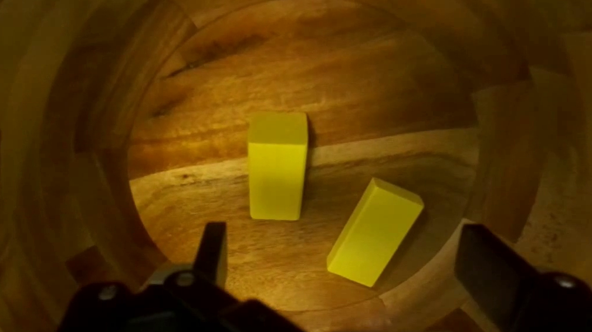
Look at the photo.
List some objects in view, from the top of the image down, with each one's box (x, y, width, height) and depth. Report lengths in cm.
1. yellow rectangular block: [248, 112, 60, 108]; 20.8 cm
2. yellow rectangular block: [327, 178, 97, 109]; 23.1 cm

